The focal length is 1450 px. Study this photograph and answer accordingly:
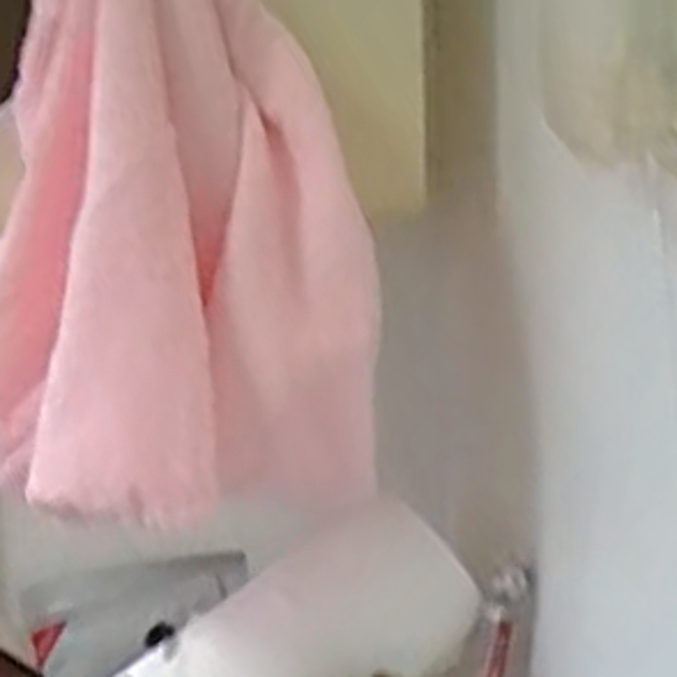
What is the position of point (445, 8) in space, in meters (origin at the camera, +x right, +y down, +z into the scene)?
(0.055, -0.172, 0.778)

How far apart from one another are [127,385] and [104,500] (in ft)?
0.15

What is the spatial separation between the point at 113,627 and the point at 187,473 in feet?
0.79

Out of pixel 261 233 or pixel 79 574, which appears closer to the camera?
pixel 261 233

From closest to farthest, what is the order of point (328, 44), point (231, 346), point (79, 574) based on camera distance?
1. point (231, 346)
2. point (328, 44)
3. point (79, 574)

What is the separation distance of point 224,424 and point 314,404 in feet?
0.18

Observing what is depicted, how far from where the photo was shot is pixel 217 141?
613mm

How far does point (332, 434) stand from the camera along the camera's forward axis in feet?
2.08

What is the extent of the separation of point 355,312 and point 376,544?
0.392 feet

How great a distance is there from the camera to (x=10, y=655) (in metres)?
0.72

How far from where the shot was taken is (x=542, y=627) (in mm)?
704

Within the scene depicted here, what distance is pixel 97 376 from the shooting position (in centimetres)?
55.7

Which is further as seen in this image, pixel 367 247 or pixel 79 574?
pixel 79 574

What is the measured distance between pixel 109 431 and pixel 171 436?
0.03 meters

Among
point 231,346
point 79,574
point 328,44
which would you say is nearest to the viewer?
point 231,346

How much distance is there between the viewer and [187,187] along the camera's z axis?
595 millimetres

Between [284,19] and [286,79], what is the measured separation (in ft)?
0.09

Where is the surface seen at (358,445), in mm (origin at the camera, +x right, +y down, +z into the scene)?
(9, 48, 649)

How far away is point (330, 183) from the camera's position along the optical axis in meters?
0.63

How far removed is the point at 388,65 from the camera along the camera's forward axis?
0.67 metres

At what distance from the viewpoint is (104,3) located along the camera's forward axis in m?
0.60

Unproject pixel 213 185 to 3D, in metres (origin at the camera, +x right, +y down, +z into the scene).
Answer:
(-0.052, -0.064, 0.605)
